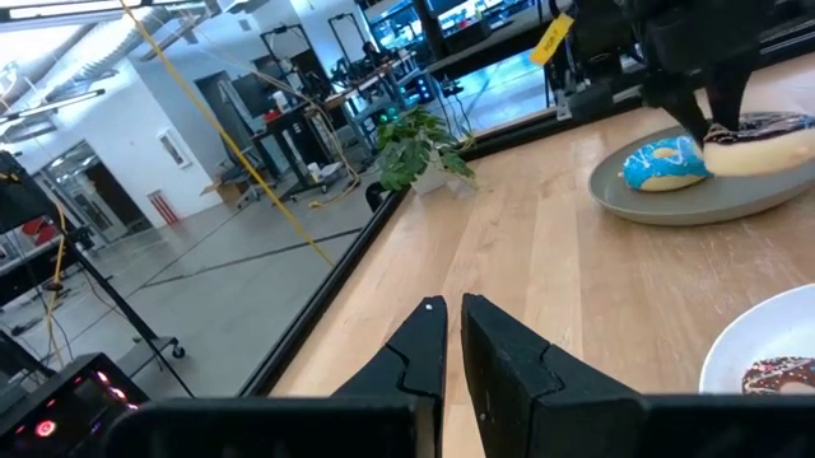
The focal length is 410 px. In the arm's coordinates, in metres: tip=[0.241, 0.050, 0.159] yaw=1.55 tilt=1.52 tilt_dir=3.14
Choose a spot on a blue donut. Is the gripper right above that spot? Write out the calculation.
Blue donut: at (664, 162)
Spot straight below the gripper: below the image
Error right in the image ≈ 0.204 m
Error up in the image ≈ 0.299 m
Image right, in the arm's axes = (cos(yaw), sin(yaw)) = (cos(1.55), sin(1.55)) = (0.021, 1.000)
Image up, in the arm's axes = (-sin(yaw), cos(yaw)) = (-1.000, 0.021)
Move = error right × image right + error up × image up = 0.204 × (0.021, 1.000) + 0.299 × (-1.000, 0.021) = (-0.295, 0.210) m
Target = tip + move = (0.241, 0.050) + (-0.295, 0.210) = (-0.054, 0.260) m
Length of the move = √((-0.295)² + 0.210²) = 0.362 m
Lined up (within 0.02 m)? 0.362 ≥ 0.02, so no
